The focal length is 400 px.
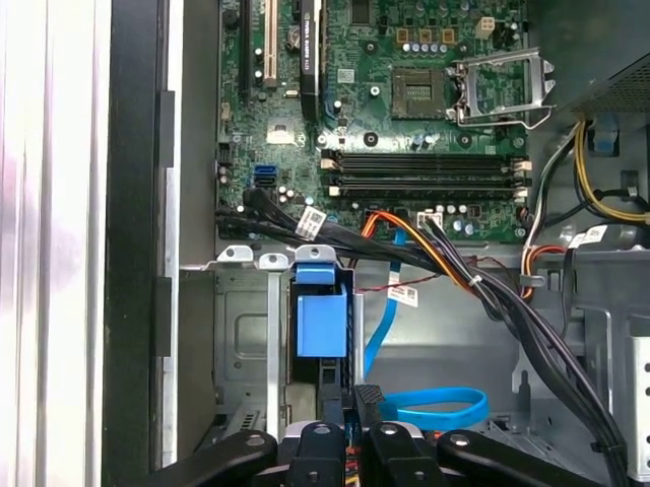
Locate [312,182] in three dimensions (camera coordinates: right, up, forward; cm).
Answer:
(-0.8, 5.2, 31.6)

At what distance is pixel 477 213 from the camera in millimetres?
312

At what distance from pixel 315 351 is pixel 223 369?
0.178m

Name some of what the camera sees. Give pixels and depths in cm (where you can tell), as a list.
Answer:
- flat blue data cable (437, 407)
- blue plastic latch (320, 325): 17.2 cm

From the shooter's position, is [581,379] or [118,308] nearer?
[118,308]

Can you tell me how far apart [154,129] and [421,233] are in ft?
0.572

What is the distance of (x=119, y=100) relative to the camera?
0.157 meters

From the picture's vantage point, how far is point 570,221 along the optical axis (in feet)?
1.068

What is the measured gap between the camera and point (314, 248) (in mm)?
173

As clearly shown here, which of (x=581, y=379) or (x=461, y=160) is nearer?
(x=581, y=379)

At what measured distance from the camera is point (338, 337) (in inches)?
6.77

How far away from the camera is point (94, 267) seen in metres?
0.331

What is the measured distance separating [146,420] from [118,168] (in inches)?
3.87

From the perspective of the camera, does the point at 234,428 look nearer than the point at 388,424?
No

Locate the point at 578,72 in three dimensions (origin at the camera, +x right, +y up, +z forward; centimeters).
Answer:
(17.2, 11.8, 26.7)

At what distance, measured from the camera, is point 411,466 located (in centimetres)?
9.0

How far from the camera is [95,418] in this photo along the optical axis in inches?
12.86

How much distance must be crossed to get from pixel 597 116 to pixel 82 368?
0.450m
